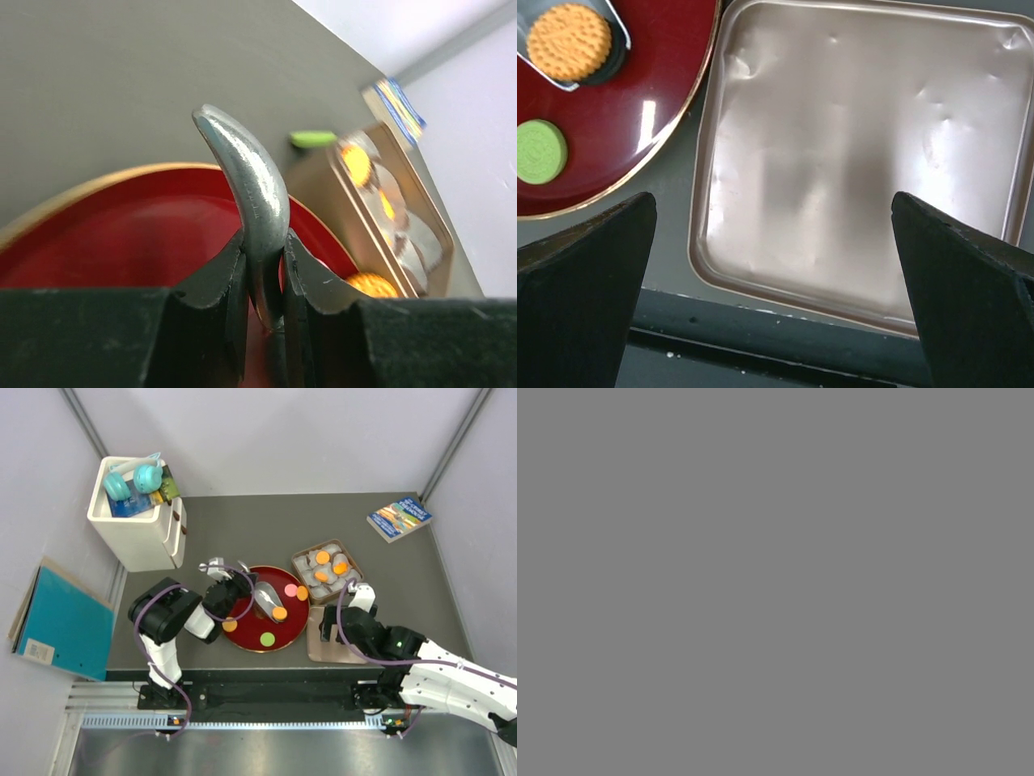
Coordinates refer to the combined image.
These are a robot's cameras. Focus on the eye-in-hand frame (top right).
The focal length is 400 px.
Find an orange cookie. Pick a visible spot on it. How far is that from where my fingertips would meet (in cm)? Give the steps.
Where the fingertips would meet: at (773, 201), depth: about 14.9 cm
Orange cookie: at (569, 41), depth: about 23.6 cm
Forward = object depth - fingertip depth = 23.6 - 14.9 = 8.7 cm
Right of the fingertips: about -12.4 cm
Down from the fingertips: about -8.4 cm
Straight-line distance = sqrt(forward^2 + right^2 + down^2) = sqrt(8.7^2 + (-12.4)^2 + (-8.4)^2) = 17.3 cm
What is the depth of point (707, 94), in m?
0.255
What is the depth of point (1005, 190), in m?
0.224
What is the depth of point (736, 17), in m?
0.254
